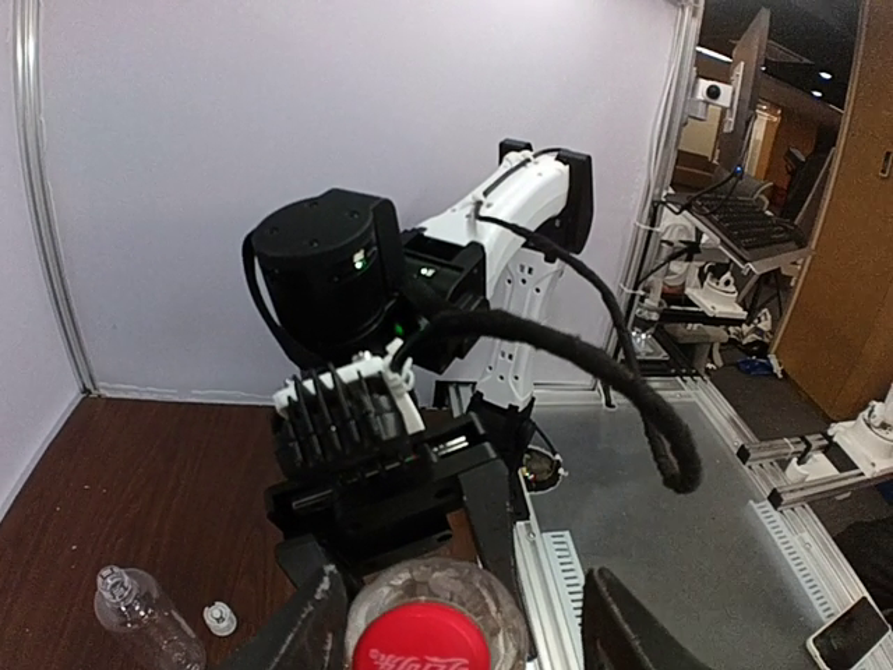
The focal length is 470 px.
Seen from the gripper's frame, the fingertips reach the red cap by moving 0.4 inches to the left, 0.0 inches down and 0.5 inches back.
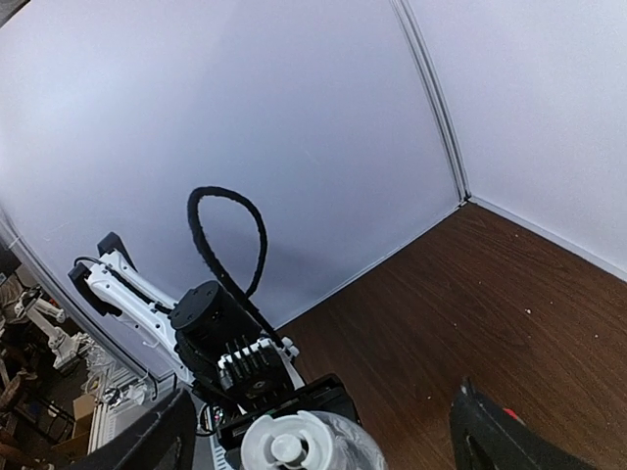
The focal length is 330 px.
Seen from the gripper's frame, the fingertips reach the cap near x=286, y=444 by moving 0.5 inches to the left, 0.5 inches down and 0.2 inches back.
